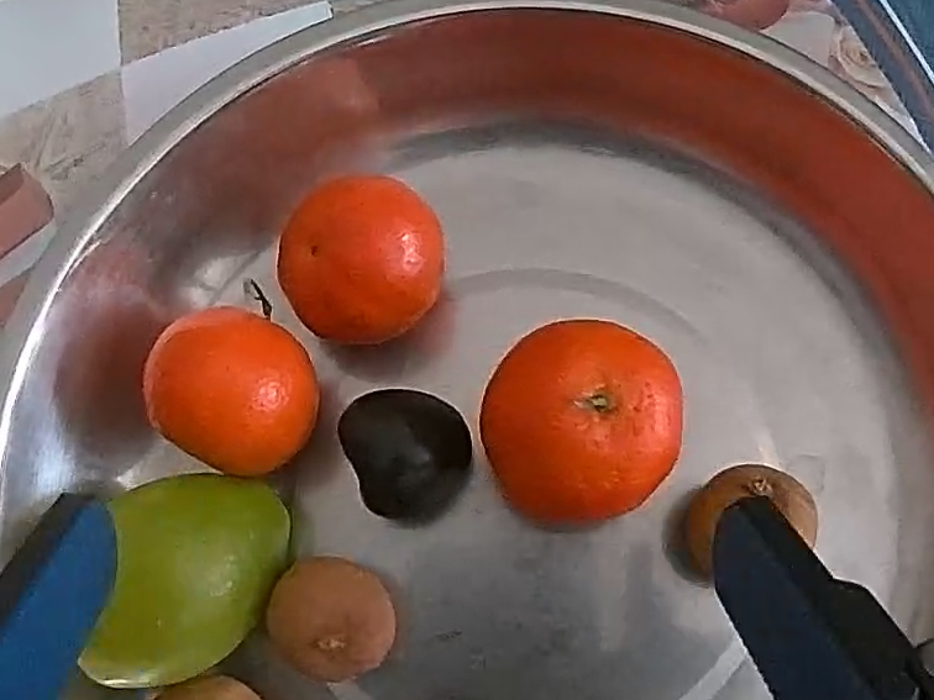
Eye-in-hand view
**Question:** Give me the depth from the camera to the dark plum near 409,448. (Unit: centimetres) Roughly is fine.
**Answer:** 14 centimetres.

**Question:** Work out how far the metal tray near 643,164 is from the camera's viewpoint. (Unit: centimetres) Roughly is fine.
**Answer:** 18 centimetres.

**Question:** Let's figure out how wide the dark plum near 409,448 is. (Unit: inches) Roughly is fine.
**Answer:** 1 inch.

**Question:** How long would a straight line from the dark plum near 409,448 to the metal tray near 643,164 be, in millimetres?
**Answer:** 91 millimetres.

